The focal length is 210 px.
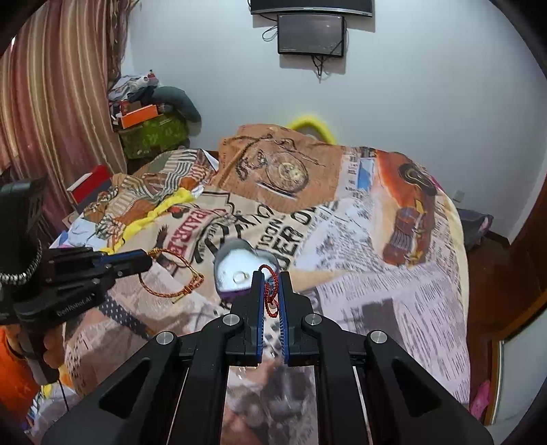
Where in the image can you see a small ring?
(241,277)

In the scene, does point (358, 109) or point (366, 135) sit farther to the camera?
point (366, 135)

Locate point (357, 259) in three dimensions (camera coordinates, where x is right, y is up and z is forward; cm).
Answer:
(14.5, -5.3, 31.4)

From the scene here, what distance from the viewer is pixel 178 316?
27.0 cm

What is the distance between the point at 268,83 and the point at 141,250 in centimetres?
138.9

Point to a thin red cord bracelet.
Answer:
(270, 291)

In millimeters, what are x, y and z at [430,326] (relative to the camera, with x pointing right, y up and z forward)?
(238, -145, 212)

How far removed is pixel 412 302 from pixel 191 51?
74.21 inches

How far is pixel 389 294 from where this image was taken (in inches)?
10.17

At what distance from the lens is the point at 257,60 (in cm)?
107.5

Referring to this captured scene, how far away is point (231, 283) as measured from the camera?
0.30 metres

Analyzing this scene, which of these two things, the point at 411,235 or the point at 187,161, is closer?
the point at 411,235

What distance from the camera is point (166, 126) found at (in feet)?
4.52

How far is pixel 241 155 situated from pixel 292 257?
0.38 m

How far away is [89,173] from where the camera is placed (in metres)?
0.87

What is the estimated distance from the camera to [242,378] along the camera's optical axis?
17.8 centimetres

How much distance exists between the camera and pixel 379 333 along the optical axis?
0.212 feet

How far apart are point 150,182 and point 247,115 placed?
861 mm

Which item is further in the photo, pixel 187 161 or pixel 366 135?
pixel 366 135
